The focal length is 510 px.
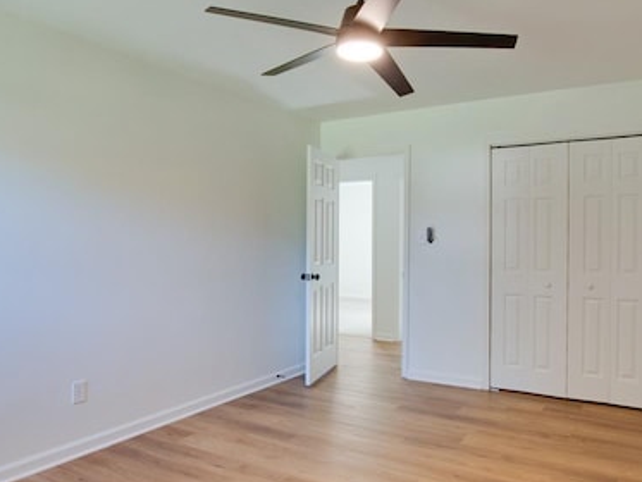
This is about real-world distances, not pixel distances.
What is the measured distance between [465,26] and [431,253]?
2.11m

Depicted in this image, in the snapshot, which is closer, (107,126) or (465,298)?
(107,126)

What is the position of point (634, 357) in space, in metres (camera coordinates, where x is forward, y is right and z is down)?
(3.53, 2.27, 0.84)

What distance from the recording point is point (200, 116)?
3.72 m

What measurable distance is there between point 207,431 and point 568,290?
2803 mm

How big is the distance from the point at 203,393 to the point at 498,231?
103 inches

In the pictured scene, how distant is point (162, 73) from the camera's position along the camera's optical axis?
3.45m

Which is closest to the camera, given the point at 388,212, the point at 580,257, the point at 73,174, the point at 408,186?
the point at 73,174

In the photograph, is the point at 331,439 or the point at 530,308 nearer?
the point at 331,439

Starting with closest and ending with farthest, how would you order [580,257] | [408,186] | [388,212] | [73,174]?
[73,174], [580,257], [408,186], [388,212]

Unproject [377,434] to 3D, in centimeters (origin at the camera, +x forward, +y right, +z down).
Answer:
(318, 37, 123)

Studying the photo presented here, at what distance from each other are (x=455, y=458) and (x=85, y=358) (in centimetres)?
221

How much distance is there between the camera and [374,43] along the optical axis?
198 cm

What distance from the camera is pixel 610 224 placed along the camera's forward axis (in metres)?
3.63

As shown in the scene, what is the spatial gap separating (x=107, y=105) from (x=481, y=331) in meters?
3.17

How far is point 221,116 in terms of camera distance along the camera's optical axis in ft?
12.8

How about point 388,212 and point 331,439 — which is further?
point 388,212

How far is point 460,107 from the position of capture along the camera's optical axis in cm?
420

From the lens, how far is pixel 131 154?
10.7 ft

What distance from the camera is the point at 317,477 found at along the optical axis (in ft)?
8.59

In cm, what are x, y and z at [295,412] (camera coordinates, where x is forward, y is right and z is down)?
(363, -18, 123)

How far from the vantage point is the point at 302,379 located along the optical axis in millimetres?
4513

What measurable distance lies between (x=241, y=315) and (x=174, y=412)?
2.93 feet
